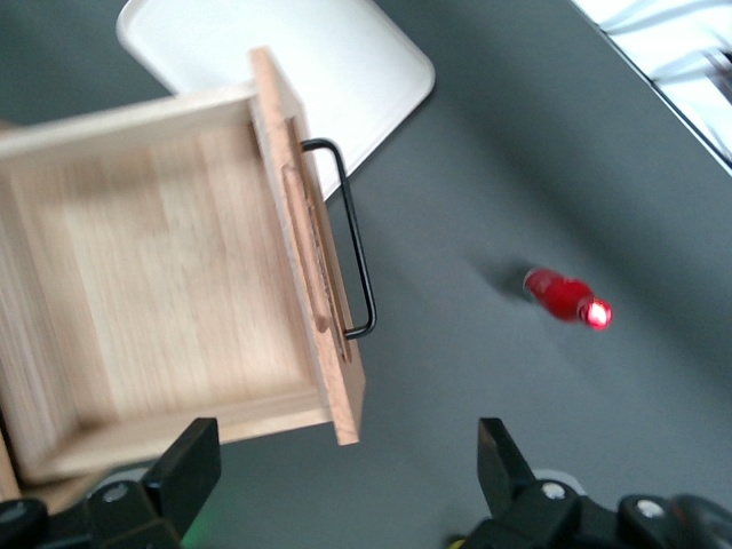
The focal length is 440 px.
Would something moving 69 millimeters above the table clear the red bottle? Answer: Nope.
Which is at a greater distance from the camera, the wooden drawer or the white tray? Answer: white tray
